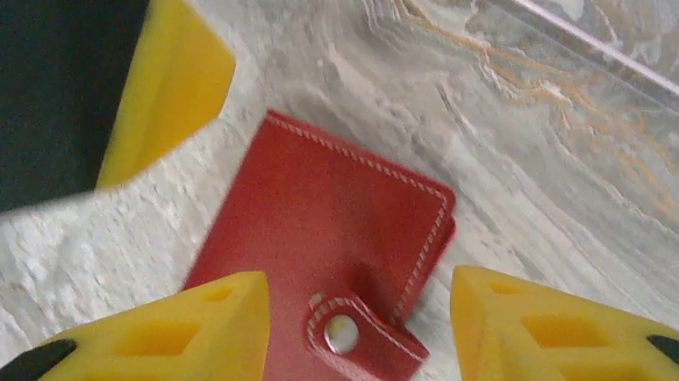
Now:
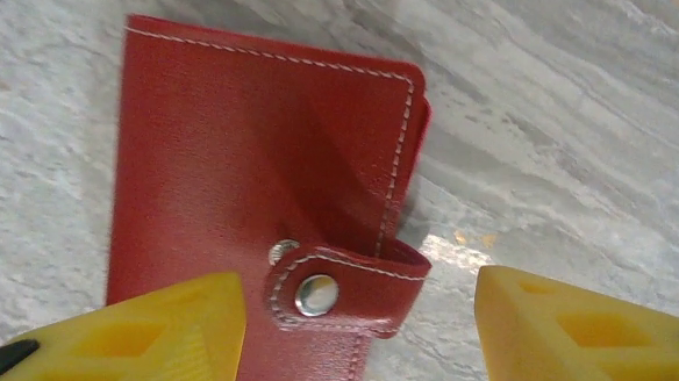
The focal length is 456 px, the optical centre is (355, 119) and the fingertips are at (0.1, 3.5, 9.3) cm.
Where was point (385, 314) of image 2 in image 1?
[386, 378]
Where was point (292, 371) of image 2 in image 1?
out of view
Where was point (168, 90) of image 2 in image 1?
[276, 163]
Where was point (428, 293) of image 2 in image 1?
out of view
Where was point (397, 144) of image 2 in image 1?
[425, 243]
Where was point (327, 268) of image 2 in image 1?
[353, 315]
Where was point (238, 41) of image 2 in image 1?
[337, 142]
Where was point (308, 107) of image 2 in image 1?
[369, 199]
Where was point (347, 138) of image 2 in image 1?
[389, 229]
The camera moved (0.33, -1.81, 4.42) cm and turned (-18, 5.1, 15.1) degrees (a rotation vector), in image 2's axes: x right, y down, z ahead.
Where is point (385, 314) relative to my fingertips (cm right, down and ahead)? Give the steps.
Same point in image 1: (386, 378)
Lens distortion: small
Without the rotation = (386, 378) rotated by (18, -5.1, -15.1) degrees = (386, 203)
Parallax in y = 203 - 314 = -111 px
Pixels from centre = 203 - 119 = 84 px
Depth = (focal length × move down - pixels from centre × move ahead) / parallax = (456 × (-1.81) - 84 × 4.42) / (-111) = (-825.36 - 371.28) / (-111) = -1196.64 / (-111) = 10.8 cm
Right of the camera = (x - centre x) × depth / focal length = (385 - 355) × 10.8 / 456 = 0.7 cm
Down from the camera = (y - centre y) × depth / focal length = (314 - 119) × 10.8 / 456 = 4.6 cm
From the fingertips = (right, down, depth) - fingertips = (0.7, 4.6, 10.8) - (0.1, 3.5, 9.3) = (0.6, 1.1, 1.5) cm
If I closed now, would that point be between the fingertips? maybe
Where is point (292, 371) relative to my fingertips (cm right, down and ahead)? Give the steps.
Same point in image 1: out of view, so can't triangulate
Depth ≈ 12.3 cm
Right of the camera = (x - centre x) × depth / focal length = (292 - 355) × 12.3 / 456 = -1.7 cm
Down from the camera = (y - centre y) × depth / focal length = (371 - 119) × 12.3 / 456 = 6.8 cm
From the fingertips = (right, down, depth) - fingertips = (-1.7, 6.8, 12.3) - (0.1, 3.5, 9.3) = (-1.8, 3.3, 3.0) cm
If I closed now, would that point be between the fingertips? no
